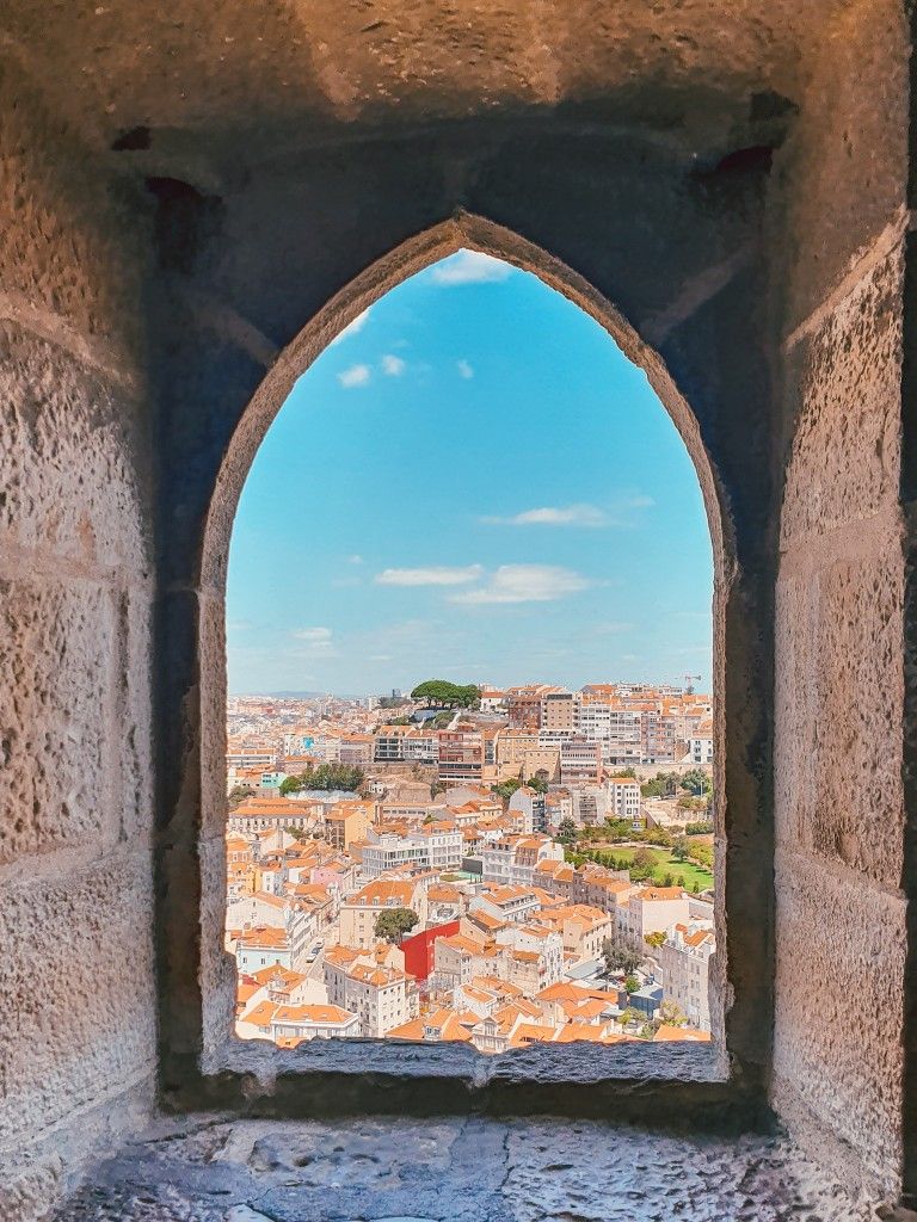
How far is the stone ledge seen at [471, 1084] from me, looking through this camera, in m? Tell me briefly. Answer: 1.55 m from the camera.
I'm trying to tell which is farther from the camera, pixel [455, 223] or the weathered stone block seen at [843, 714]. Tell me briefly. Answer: Pixel [455, 223] is further away.
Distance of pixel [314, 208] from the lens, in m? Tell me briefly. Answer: It's roughly 1.59 m from the lens.
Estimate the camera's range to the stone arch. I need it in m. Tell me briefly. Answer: It's about 1.65 m away.
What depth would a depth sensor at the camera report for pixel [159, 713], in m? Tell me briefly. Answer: 1.59 m or so.
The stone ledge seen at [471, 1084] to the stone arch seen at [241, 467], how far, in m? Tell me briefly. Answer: The distance is about 0.92 m.
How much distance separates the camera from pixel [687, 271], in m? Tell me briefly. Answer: It's about 1.56 m away.
